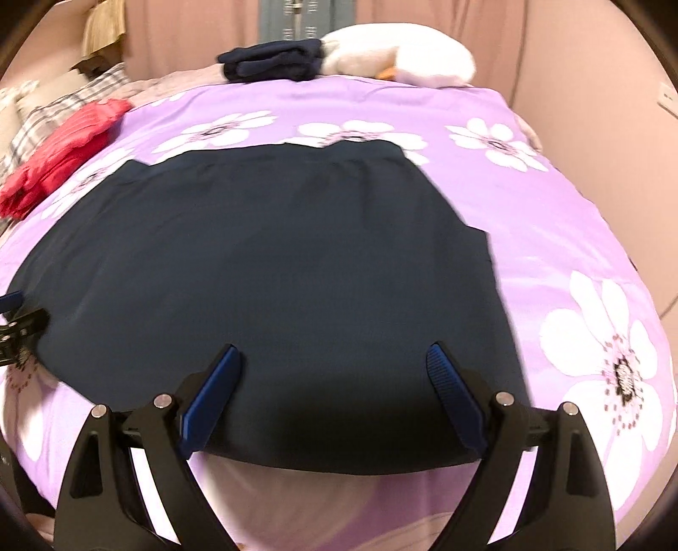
Is point (444, 401) farther from the camera than point (186, 254), or is it the other way around? Answer in a sentence.
Ranking point (444, 401) and point (186, 254) by depth, the farther comes out as point (186, 254).

Is point (288, 428) farther from the camera than point (124, 227), or is it the other way around? Answer in a sentence.
Ranking point (288, 428) and point (124, 227) by depth, the farther comes out as point (124, 227).

Is point (261, 219) farther from the camera than point (159, 182), or is it the other way around? Answer in a sentence.
Ranking point (261, 219) and point (159, 182) by depth, the farther comes out as point (159, 182).

Estimate the real-world distance between point (444, 401) and point (288, 428). Answer in a sentence.
distance from point (444, 401) to point (288, 428) is roughly 0.066 m

From this vantage point, how far off is point (432, 325)? Answer in a sentence.
In camera coordinates, point (432, 325) has a depth of 0.128 m.

How far is it from point (124, 227) over to point (159, 182)? Answer in a sentence.
A string stretched from point (124, 227) to point (159, 182) would measure 0.079 m.

How distant is point (432, 325) from point (261, 219)? Answer in a sentence.
Measured point to point, point (261, 219) and point (432, 325) are 0.140 m apart.

